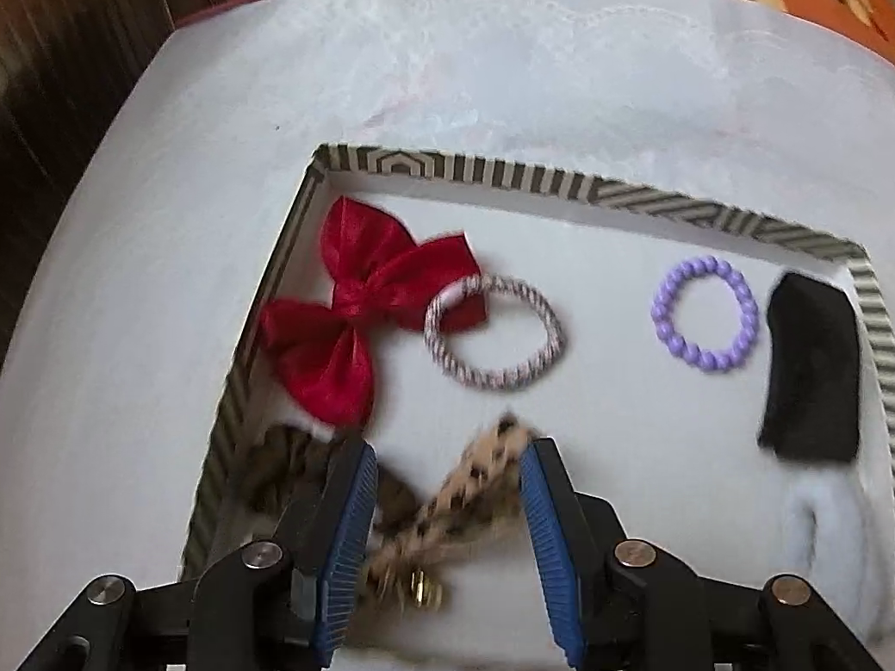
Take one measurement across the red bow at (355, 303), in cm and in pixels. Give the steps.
Actual size ≈ 9.3 cm
Opposite edges: (287, 392), (409, 234)
Apparent size = sqrt((409 - 287)^2 + (392 - 234)^2) = 200 px
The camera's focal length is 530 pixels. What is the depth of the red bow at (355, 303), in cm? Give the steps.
Distance from the camera = focal length * actual size / apparent size = 530 * 9.3 / 200 = 24.6 cm
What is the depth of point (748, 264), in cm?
27.9
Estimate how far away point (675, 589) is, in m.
0.067
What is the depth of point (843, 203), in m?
0.312
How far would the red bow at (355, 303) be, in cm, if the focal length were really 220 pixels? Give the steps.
Distance from the camera = focal length * actual size / apparent size = 220 * 9.3 / 200 = 10.2 cm
